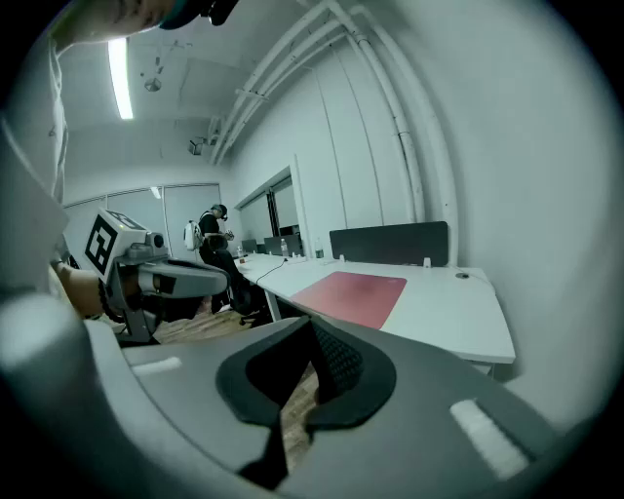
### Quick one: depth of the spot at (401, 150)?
~68.3 cm

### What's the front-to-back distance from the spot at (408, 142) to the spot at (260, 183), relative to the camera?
~124.8 cm

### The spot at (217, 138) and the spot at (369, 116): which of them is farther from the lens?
the spot at (217, 138)

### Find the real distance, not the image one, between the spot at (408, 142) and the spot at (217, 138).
~265.7 cm

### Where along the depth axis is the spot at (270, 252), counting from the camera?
~195.2 cm

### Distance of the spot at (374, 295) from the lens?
~57.8 cm

